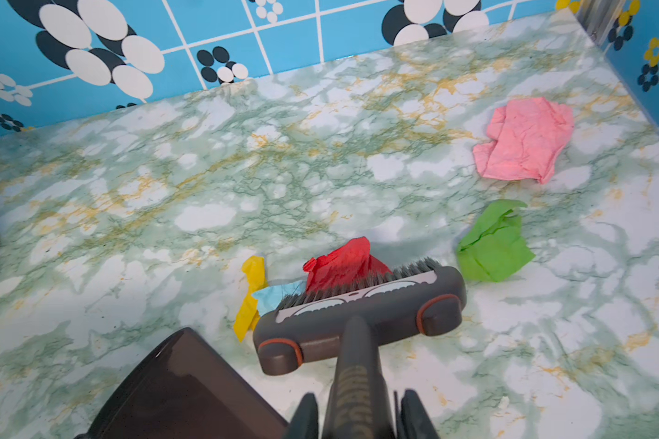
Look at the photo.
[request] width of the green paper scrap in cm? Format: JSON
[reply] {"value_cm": 6.1}
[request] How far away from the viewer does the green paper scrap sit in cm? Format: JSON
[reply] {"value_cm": 30.3}
